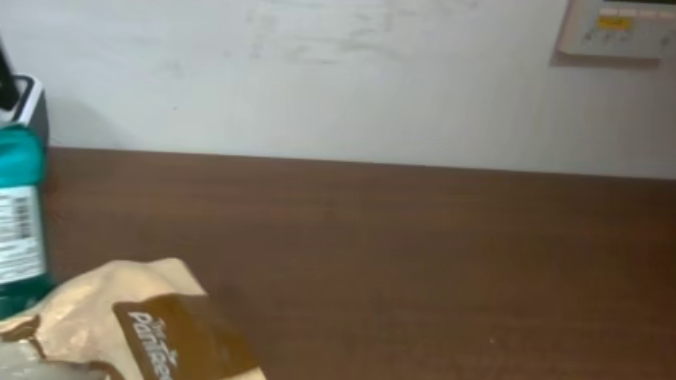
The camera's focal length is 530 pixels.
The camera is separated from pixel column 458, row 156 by sixty-seven centimetres.
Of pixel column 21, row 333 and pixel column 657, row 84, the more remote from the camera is pixel column 657, row 84.
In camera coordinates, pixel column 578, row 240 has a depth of fifty-four centimetres.
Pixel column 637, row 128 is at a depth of sixty-nine centimetres.
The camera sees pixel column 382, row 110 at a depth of sixty-three centimetres.
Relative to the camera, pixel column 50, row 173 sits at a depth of fifty-two centimetres.
